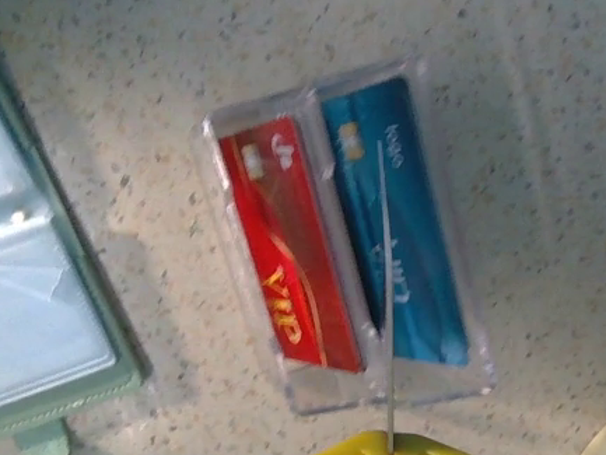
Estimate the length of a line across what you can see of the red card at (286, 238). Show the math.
Real size ≈ 8.4 cm
Edges: (255, 127), (321, 365)
Size in the image = √((321 - 255)² + (365 - 127)²) = 247 px
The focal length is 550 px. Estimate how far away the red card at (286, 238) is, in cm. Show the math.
Distance = focal length × real size / size in the image = 550 × 8.4 / 247 = 18.7 cm
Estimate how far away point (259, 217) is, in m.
0.19
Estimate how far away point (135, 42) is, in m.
0.20
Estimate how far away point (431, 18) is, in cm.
20.5
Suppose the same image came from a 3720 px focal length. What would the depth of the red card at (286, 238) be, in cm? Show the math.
Distance = focal length × real size / size in the image = 3720 × 8.4 / 247 = 126.5 cm
